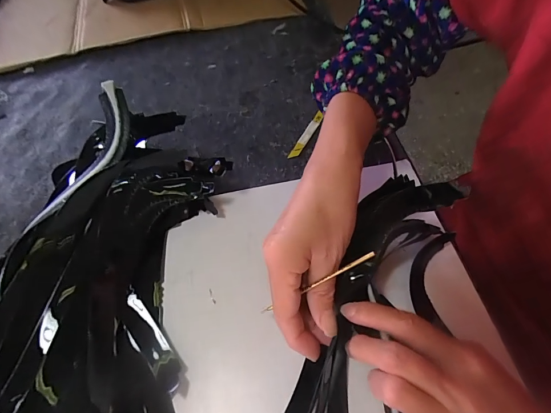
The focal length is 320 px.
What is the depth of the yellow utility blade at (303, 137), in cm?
36.7
